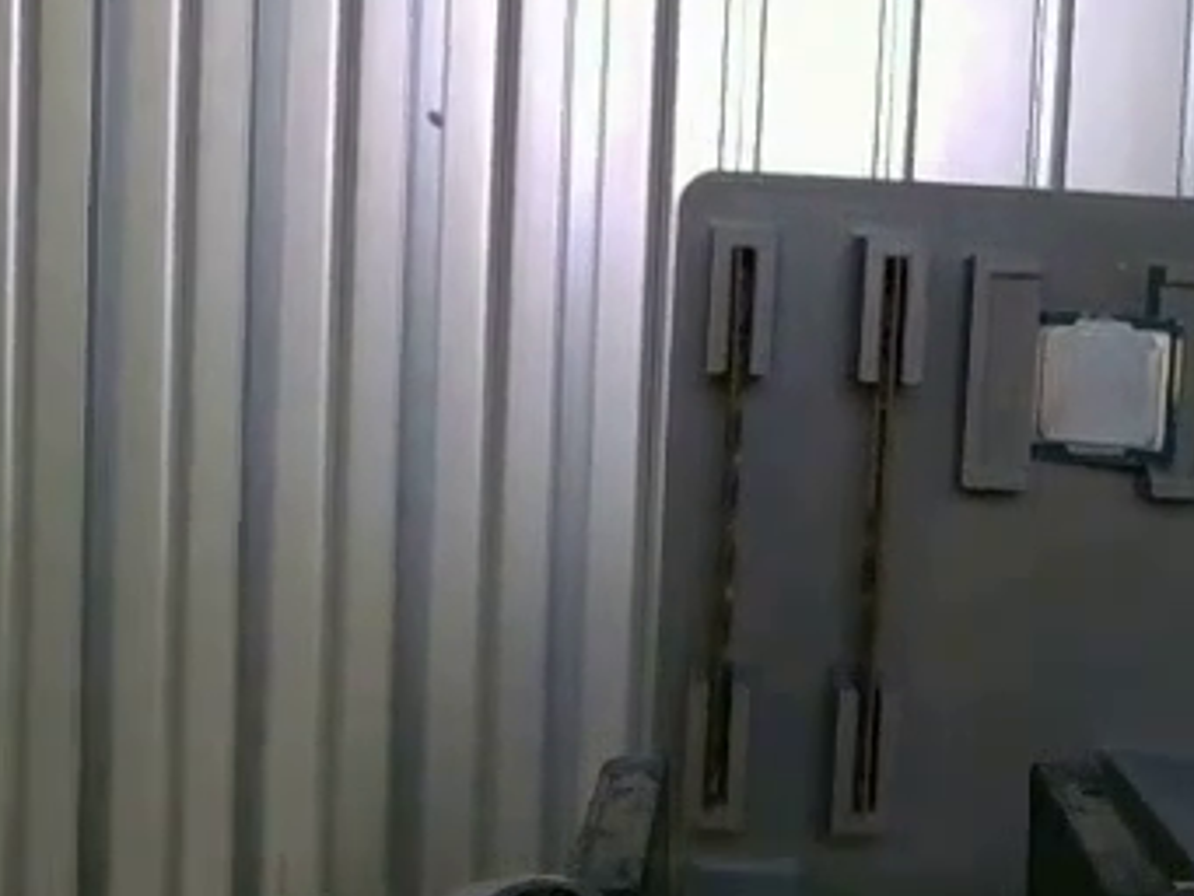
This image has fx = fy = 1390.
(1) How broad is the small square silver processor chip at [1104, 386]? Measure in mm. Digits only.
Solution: 32
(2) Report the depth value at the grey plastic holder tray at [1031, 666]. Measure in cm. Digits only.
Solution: 35.3
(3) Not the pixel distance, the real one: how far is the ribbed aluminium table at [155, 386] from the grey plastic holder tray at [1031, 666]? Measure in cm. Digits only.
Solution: 23.3
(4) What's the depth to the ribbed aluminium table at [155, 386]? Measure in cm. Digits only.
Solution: 34.8
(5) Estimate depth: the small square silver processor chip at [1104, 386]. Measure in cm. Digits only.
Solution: 34.1
